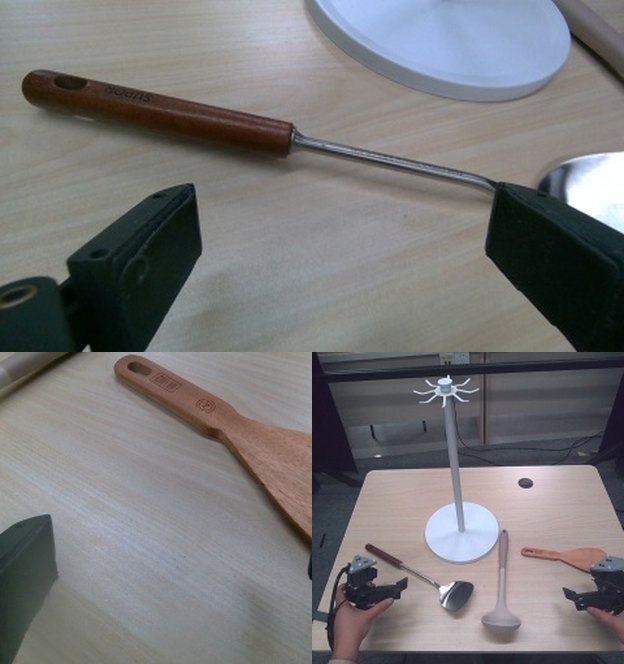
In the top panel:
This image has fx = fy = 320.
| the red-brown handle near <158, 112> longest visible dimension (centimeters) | 12 |
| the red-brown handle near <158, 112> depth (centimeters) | 15 |
